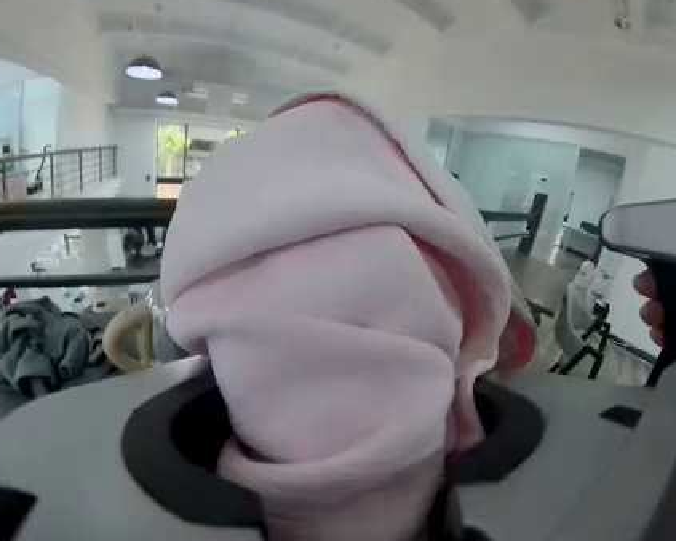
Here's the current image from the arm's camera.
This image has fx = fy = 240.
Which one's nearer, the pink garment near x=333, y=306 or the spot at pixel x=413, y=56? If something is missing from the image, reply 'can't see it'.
The pink garment near x=333, y=306
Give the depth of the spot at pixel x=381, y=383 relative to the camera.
0.07 m
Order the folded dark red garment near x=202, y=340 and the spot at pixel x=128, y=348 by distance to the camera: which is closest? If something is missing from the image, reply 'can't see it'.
can't see it
